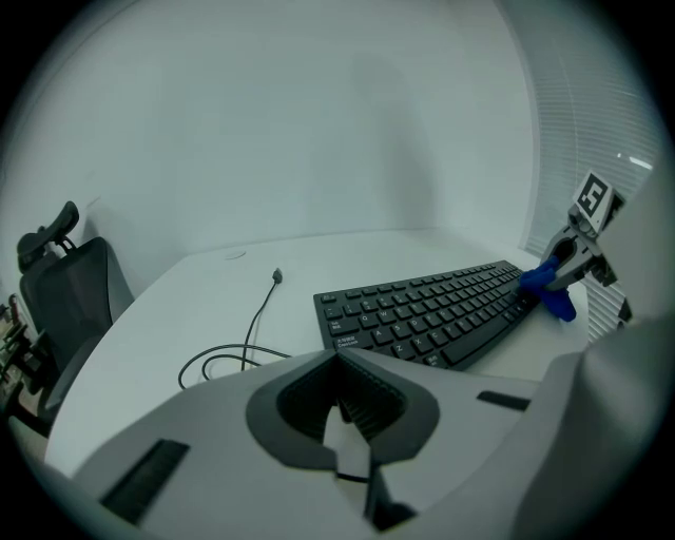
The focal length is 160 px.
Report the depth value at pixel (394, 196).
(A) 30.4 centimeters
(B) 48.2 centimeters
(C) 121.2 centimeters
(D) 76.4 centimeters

B

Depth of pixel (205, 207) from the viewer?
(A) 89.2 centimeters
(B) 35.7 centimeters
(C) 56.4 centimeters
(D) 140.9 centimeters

B

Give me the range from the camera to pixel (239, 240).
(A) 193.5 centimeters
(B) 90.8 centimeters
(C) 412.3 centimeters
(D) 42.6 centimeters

D

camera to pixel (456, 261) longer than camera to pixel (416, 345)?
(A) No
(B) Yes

B

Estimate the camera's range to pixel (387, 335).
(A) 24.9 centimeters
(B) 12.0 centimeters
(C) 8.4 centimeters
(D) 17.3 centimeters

B

